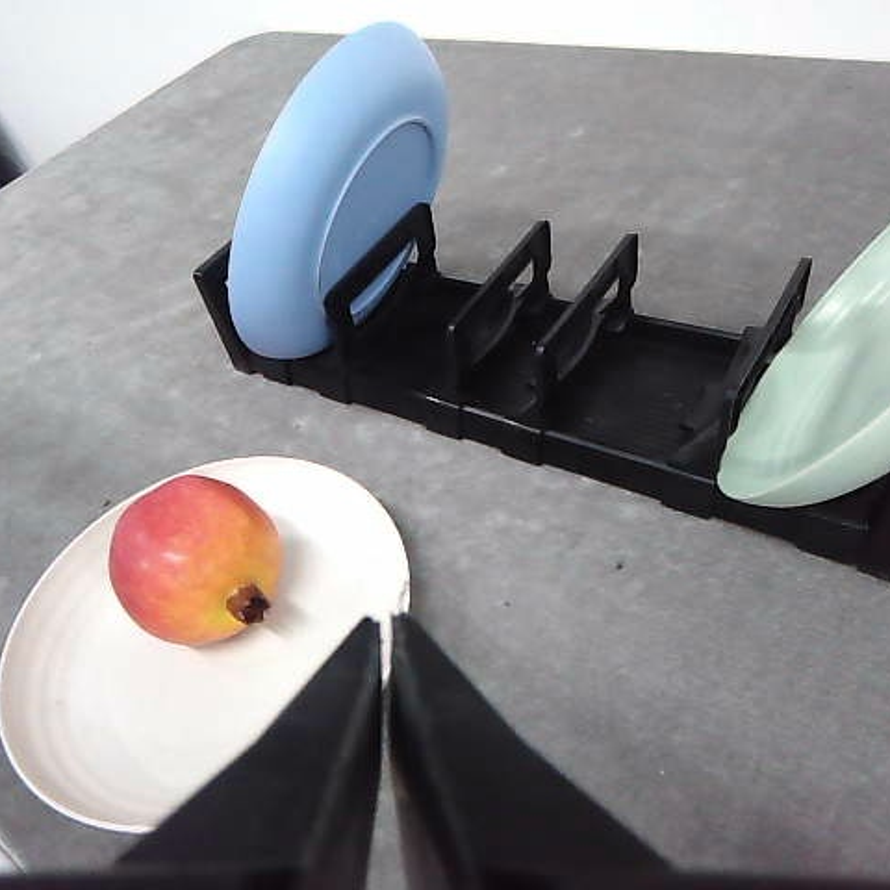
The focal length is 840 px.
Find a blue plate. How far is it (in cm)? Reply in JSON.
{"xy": [353, 152], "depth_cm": 42.2}
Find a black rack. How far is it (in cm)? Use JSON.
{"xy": [599, 390], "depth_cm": 47.2}
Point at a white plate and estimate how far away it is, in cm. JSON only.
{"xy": [117, 722], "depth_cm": 39.1}
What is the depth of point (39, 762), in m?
0.369
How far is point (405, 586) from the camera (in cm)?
39.4
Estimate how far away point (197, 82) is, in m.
0.974
